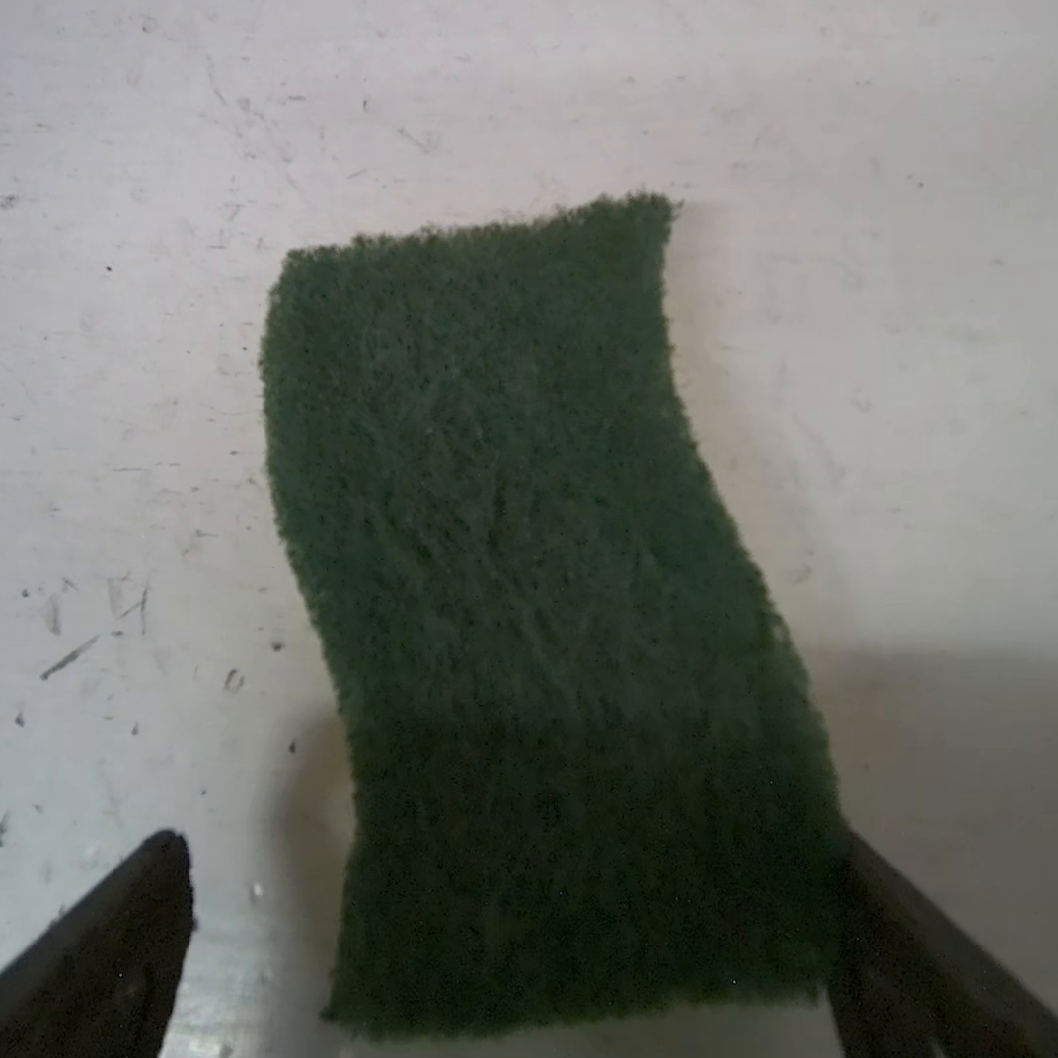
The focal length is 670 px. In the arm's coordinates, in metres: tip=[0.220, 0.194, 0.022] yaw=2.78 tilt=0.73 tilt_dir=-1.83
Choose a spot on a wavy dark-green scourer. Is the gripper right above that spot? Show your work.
Wavy dark-green scourer: at (601, 840)
Spot straight below the gripper: (497, 862)
Offset right in the picture ≈ 0.014 m
Offset up in the picture ≈ 0.004 m
Picture right, in the arm's axes = (cos(yaw), sin(yaw)) = (cos(2.78), sin(2.78)) = (-0.935, 0.354)
Picture up, in the arm's axes = (-sin(yaw), cos(yaw)) = (-0.354, -0.935)
Move = offset right × picture right + offset up × picture up = 0.014 × (-0.935, 0.354) + 0.004 × (-0.354, -0.935) = (-0.015, 0.001) m
New position = tip + move = (0.220, 0.194) + (-0.015, 0.001) = (0.205, 0.195) m
Distance to move = √((-0.015)² + 0.001²) = 0.015 m
Lined up (within 0.02 m)? 0.015 < 0.02, so yes
